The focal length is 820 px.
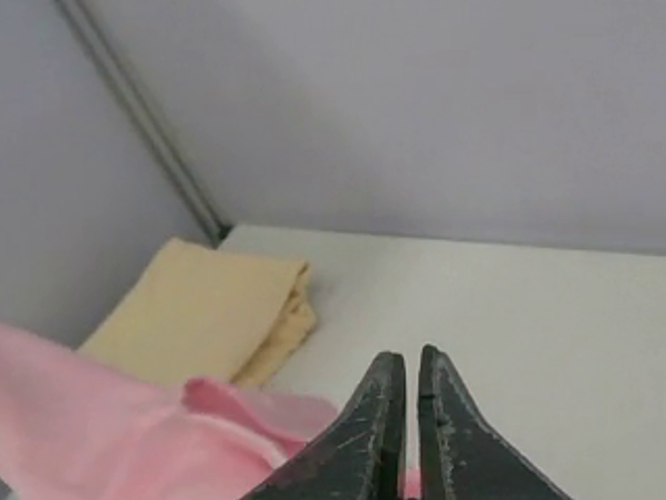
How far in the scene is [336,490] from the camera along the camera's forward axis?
0.084m

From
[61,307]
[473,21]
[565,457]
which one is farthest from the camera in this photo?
[61,307]

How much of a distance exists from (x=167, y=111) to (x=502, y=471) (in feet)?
3.511

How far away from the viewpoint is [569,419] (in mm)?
712

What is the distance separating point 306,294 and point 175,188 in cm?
29.9

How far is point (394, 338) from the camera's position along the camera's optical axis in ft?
2.902

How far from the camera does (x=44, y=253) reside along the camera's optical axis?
1041 mm

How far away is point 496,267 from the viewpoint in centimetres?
90.5

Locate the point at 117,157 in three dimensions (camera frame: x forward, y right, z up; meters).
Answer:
(1.110, -0.278, 0.121)

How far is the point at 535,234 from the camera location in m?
0.918

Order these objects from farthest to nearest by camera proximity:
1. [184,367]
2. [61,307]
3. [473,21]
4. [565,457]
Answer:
[61,307], [184,367], [473,21], [565,457]

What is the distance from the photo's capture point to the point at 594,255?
2.809ft

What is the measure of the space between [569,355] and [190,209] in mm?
638

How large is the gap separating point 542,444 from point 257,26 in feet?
1.773

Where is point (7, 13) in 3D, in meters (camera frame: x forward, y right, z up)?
(0.980, -0.368, 0.269)

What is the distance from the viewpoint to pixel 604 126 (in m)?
0.769

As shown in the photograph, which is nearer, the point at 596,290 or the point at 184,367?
the point at 596,290

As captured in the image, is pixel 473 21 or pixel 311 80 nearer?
pixel 473 21

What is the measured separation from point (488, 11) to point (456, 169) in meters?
0.209

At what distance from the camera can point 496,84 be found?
0.804 m

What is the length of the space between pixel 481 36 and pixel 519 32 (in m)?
0.040

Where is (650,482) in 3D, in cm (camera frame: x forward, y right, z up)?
(63.3, 25.7, -18.9)
